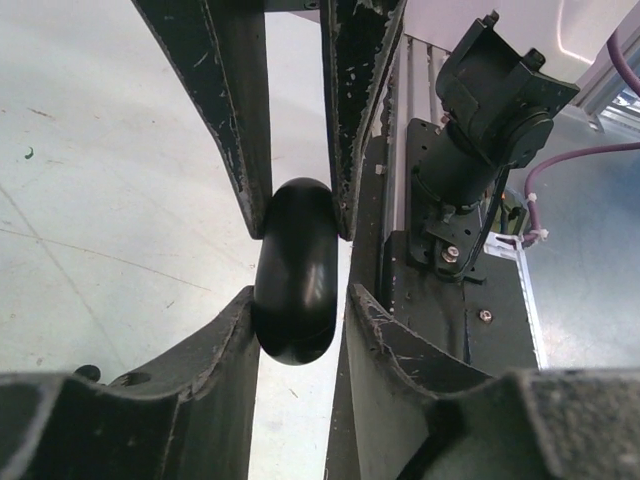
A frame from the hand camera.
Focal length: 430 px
Can you estimate how far the spot at pixel [475, 253] is from the spot at pixel [496, 289]?
a. 3.4 centimetres
b. 0.8 centimetres
c. 1.6 centimetres
a. 3.4 centimetres
How far back from the lens is the spot at pixel [499, 71]?
a. 29.3 centimetres
b. 9.0 centimetres
c. 16.3 centimetres
d. 52.7 centimetres
a. 29.3 centimetres
Is it the spot at pixel [498, 263] or the spot at pixel [588, 194] that's closer to the camera?
a. the spot at pixel [588, 194]
b. the spot at pixel [498, 263]
b. the spot at pixel [498, 263]
How much further away from here is the spot at pixel [475, 253] than the spot at pixel [548, 61]?
a. 8.2 centimetres
b. 17.8 centimetres
a. 8.2 centimetres
Who's closer to the camera, the spot at pixel [496, 289] or the spot at pixel [307, 380]?
a. the spot at pixel [496, 289]
b. the spot at pixel [307, 380]
b. the spot at pixel [307, 380]
